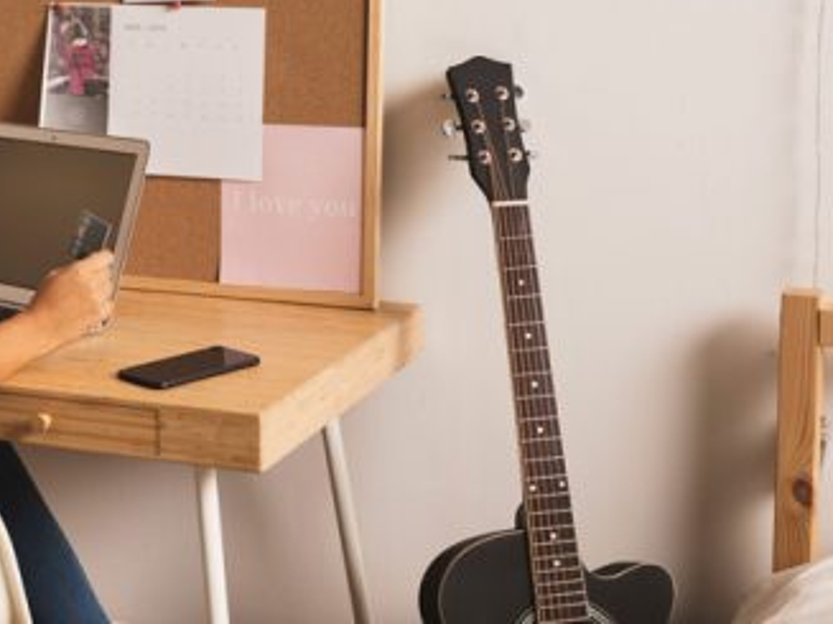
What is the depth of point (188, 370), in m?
1.868
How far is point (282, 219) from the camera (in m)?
2.180
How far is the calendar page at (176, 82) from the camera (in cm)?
223.2
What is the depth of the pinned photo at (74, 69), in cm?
230.5
